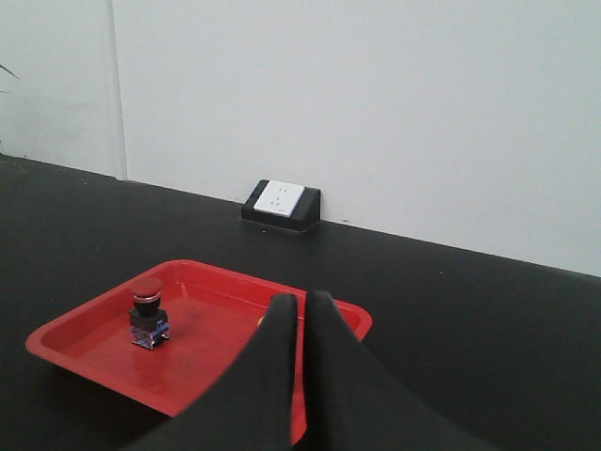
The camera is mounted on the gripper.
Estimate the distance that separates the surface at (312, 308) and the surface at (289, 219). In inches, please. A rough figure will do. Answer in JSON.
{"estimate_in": 33}
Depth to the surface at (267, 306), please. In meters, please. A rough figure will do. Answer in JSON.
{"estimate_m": 0.65}
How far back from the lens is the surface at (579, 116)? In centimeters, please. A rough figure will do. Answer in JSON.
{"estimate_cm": 74}
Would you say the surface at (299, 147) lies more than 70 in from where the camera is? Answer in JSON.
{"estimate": false}
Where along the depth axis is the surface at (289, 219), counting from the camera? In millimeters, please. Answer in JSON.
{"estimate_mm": 941}
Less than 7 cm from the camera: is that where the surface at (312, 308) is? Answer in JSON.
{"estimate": false}
